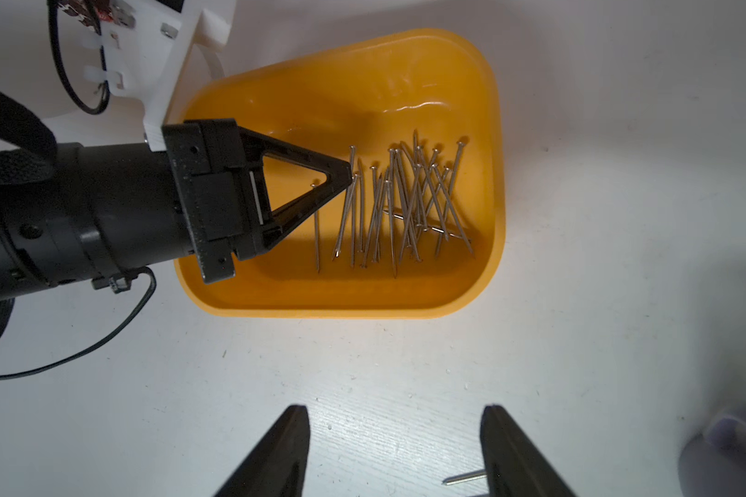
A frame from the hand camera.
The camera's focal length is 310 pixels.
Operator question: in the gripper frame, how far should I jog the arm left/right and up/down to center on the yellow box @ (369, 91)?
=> 20 mm left, then 80 mm up
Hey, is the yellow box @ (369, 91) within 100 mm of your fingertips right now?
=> no
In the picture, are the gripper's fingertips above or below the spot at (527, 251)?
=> below
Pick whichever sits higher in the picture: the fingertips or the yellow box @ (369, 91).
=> the yellow box @ (369, 91)
